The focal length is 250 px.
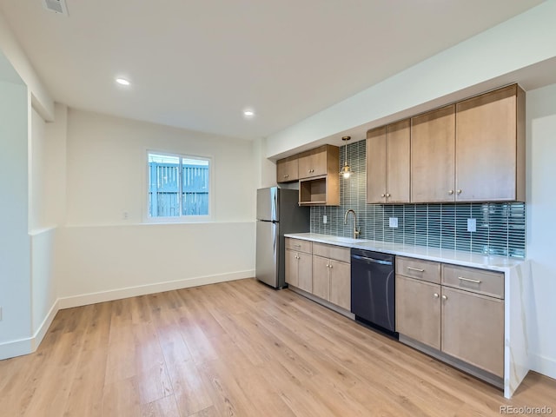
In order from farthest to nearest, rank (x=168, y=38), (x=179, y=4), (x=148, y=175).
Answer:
(x=148, y=175) > (x=168, y=38) > (x=179, y=4)

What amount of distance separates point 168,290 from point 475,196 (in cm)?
411

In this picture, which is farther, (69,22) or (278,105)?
(278,105)

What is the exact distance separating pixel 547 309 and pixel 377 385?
148cm

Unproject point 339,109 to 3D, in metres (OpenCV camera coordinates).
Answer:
(0.75, -1.20, 3.07)

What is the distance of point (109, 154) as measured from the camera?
3.65 metres

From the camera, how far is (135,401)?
1.71 metres

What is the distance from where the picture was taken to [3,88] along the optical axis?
7.25 feet

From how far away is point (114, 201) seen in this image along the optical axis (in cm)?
367

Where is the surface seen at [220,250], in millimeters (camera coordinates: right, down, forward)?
(-1022, 745, 4465)

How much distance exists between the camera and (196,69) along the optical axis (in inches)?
94.7

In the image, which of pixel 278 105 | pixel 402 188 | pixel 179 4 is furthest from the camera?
pixel 278 105

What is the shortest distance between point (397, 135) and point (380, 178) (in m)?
0.49

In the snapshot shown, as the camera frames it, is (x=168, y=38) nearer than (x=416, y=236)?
Yes

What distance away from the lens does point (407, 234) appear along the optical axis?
2945 mm

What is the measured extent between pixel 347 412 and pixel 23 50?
3712 millimetres

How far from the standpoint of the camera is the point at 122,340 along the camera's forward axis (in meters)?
2.53

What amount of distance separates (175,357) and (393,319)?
207cm

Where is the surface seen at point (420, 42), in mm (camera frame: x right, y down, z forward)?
(1115, -1305, 1980)

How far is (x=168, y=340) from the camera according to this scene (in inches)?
99.8

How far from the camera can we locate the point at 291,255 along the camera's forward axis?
396cm

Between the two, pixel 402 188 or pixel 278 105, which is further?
pixel 278 105

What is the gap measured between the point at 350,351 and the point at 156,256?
305 centimetres
